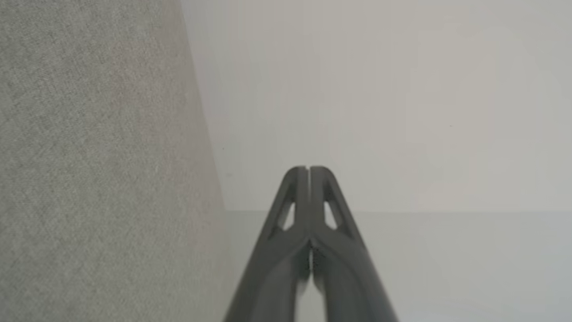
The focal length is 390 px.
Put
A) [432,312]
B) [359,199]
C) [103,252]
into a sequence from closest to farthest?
[103,252]
[359,199]
[432,312]

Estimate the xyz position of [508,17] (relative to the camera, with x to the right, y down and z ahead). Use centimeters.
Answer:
(31.2, -19.9, 50.6)

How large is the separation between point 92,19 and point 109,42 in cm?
2.0

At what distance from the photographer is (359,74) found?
610 millimetres

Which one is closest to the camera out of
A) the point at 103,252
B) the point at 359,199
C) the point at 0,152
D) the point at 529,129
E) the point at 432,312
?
the point at 0,152

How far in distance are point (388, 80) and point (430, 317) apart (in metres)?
0.705

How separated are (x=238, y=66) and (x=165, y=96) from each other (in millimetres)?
332

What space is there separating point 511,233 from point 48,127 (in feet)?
2.806

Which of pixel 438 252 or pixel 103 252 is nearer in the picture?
pixel 103 252

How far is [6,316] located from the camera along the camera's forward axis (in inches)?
6.99

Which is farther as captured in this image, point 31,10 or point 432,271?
point 432,271

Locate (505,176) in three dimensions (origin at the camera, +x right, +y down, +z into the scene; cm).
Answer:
(40.2, 2.9, 69.7)

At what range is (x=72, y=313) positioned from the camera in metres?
0.219

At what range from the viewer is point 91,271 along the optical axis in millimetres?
232

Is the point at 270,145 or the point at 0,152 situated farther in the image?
the point at 270,145

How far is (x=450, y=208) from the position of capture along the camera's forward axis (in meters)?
0.772

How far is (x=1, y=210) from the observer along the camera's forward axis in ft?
0.553

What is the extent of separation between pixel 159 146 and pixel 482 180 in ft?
2.017

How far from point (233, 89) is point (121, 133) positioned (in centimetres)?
42.3

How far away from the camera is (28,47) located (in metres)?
0.174

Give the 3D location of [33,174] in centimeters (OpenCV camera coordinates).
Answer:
(-11.3, 0.6, 18.3)

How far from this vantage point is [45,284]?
0.648ft

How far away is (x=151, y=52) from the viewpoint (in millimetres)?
290
